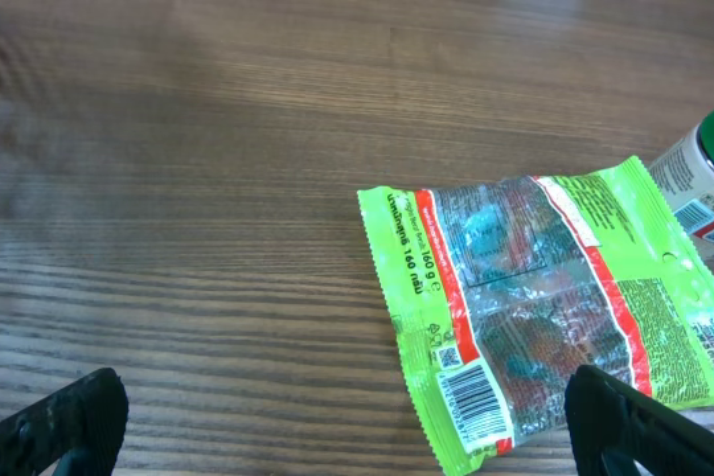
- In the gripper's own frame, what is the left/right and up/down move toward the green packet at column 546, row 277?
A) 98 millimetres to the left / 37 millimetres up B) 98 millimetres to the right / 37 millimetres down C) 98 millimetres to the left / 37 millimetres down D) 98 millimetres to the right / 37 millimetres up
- B)
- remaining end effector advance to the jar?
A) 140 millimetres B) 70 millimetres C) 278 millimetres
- A)
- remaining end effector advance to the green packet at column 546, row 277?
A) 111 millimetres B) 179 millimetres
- A)
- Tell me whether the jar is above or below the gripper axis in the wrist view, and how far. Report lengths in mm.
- 7 millimetres up
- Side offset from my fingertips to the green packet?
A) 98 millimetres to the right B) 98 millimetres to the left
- A)
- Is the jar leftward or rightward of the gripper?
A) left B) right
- B)
